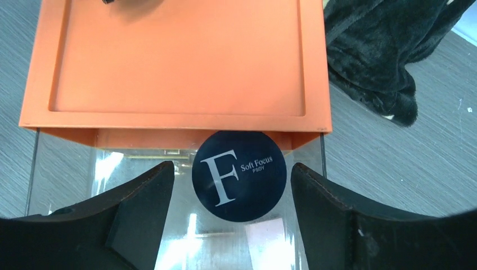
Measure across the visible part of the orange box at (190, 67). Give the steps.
True size ≈ 16.0 cm
Opposite edges: (30, 67), (327, 67)
Size in pixels = 327 - 30 = 297 px
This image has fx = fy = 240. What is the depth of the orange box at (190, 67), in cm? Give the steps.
Distance from the camera = focal length · true size / size in pixels = 240 · 16.0 / 297 = 12.9 cm
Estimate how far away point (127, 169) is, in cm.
33.3
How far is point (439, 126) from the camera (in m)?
0.37
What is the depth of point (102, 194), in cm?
9.3
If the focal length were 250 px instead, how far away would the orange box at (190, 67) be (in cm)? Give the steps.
Distance from the camera = focal length · true size / size in pixels = 250 · 16.0 / 297 = 13.5 cm
